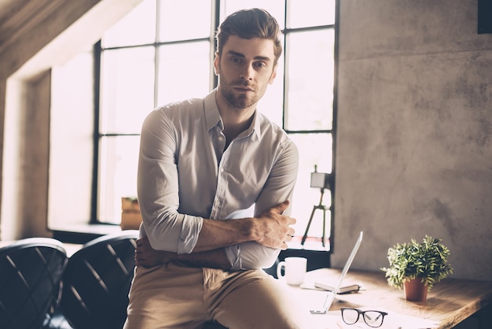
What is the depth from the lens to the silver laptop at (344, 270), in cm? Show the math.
Opposite edges: (363, 234), (312, 313)
Actual size across the view ≈ 39.1 cm
Apparent size = √((363 - 312)² + (313 - 234)²) = 94 px
Focal length ≈ 510 px
Depth = focal length × actual size / apparent size = 510 × 39.1 / 94 = 212.1 cm
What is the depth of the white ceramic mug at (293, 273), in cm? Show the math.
Opposite edges: (276, 271), (306, 271)
Actual size across the view ≈ 16.3 cm
Apparent size = 306 - 276 = 30 px
Depth = focal length × actual size / apparent size = 510 × 16.3 / 30 = 277.1 cm
